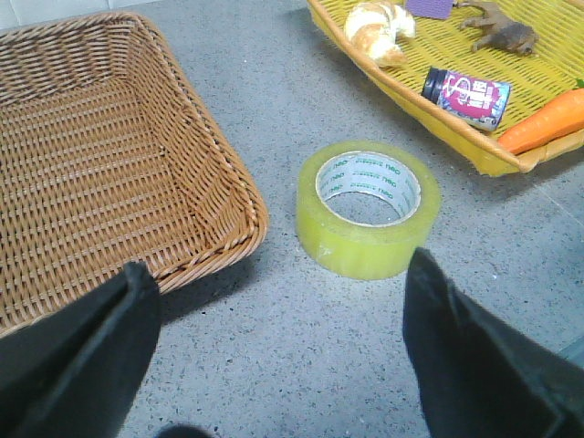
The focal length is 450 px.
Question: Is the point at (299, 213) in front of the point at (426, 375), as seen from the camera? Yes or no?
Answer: No

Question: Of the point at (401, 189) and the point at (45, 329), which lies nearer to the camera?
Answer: The point at (45, 329)

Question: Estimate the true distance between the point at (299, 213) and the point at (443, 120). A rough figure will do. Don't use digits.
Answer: Fifteen centimetres

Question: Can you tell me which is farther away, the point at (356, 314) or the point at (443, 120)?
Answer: The point at (443, 120)

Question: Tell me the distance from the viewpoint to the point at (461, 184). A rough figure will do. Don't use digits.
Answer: Forty-two centimetres

